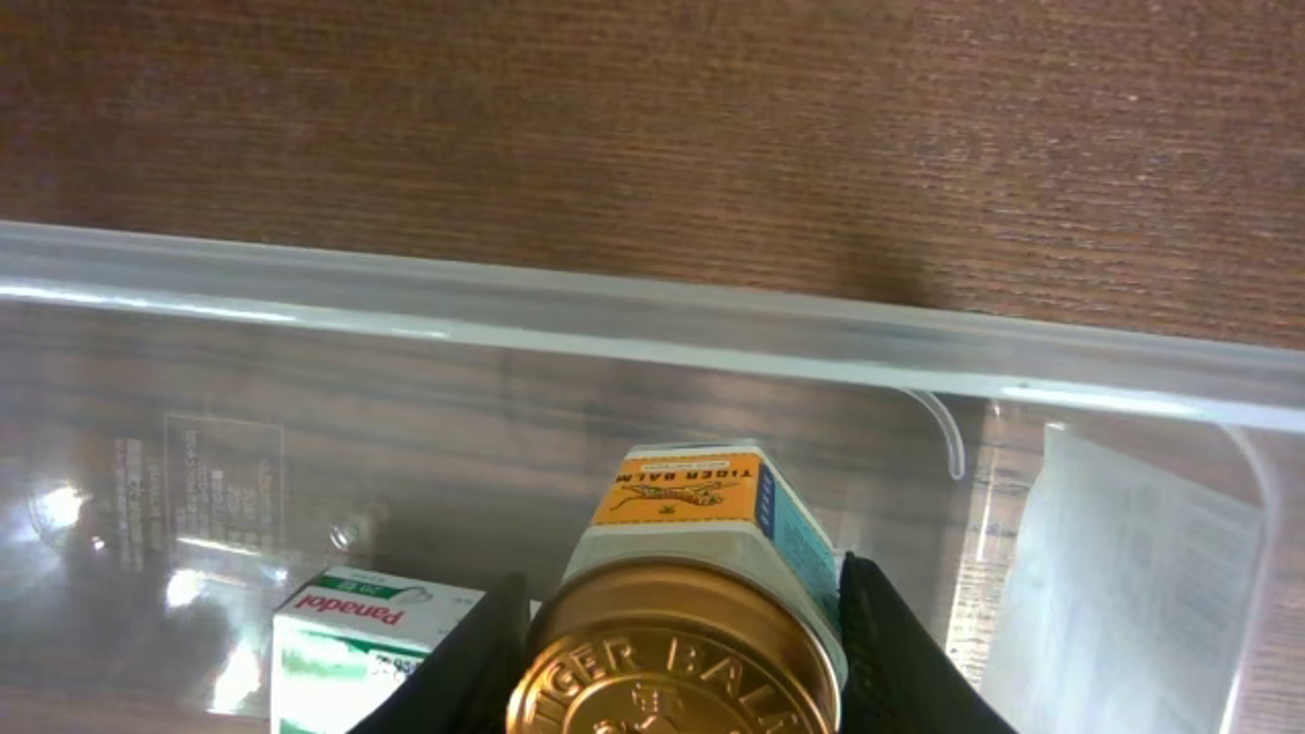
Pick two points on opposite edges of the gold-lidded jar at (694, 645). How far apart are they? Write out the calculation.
True size ~ 3.2 cm
Edge pixels: (529, 645), (820, 645)
Apparent size = 820 - 529 = 291 px
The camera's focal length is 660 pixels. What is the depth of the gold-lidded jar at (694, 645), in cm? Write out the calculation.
Distance = focal length * true size / apparent size = 660 * 3.2 / 291 = 7.3 cm
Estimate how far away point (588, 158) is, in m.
0.148
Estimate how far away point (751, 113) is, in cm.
14.5
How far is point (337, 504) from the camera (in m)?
0.162
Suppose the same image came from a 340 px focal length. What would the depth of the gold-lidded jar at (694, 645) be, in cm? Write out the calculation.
Distance = focal length * true size / apparent size = 340 * 3.2 / 291 = 3.7 cm
